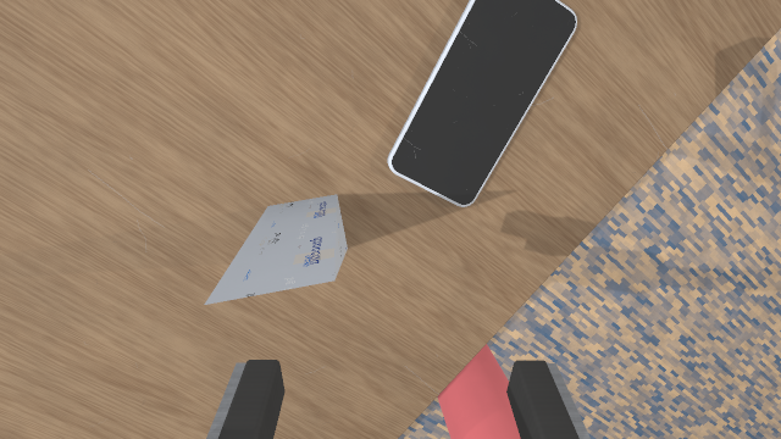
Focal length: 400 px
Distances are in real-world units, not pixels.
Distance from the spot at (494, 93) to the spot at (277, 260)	0.174 m
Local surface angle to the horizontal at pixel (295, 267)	90°
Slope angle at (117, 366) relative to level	0°
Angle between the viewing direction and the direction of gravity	19°
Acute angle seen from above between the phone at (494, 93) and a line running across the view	62°
